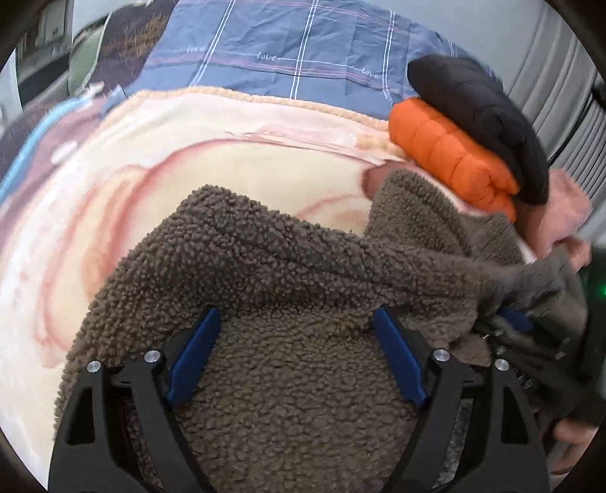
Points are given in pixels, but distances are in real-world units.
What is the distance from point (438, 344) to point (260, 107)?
0.513m

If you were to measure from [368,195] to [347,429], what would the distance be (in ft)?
0.670

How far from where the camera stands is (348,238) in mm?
107

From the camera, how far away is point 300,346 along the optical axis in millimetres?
93

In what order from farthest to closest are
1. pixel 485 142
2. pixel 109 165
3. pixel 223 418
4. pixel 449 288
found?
pixel 485 142
pixel 109 165
pixel 449 288
pixel 223 418

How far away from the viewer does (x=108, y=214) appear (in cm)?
15.3

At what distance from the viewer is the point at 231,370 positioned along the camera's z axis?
8.0cm

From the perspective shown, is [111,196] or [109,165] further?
[109,165]

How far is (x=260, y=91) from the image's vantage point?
56.2 cm

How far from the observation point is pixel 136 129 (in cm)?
29.5

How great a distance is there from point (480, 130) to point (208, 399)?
41.3cm

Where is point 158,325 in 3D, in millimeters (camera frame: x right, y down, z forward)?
(-63, 36, 85)

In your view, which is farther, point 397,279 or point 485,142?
point 485,142

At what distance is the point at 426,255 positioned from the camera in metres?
0.113

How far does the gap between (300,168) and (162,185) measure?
0.440 ft

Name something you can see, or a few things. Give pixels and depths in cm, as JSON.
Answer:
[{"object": "blue checked sheet", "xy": [287, 49], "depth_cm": 58.6}]

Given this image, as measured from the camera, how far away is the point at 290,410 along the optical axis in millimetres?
68

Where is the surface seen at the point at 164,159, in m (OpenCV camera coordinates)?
(-0.142, -0.090, 0.201)
